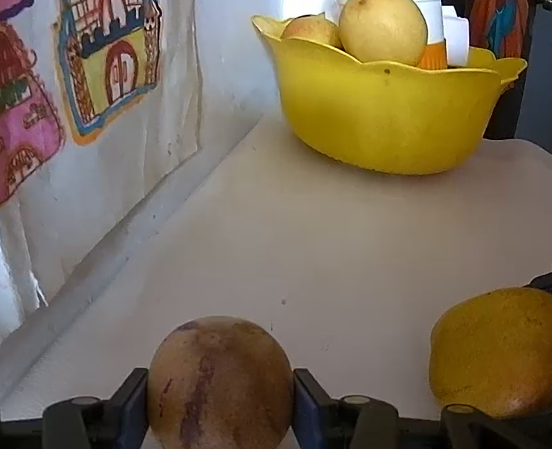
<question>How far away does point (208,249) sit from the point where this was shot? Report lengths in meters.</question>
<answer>~0.259 m</answer>
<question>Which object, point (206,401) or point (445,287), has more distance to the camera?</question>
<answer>point (445,287)</answer>
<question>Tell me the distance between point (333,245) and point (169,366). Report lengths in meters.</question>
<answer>~0.160 m</answer>
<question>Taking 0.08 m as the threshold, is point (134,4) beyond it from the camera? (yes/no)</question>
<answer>yes</answer>
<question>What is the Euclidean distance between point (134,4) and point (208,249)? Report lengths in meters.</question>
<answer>~0.135 m</answer>
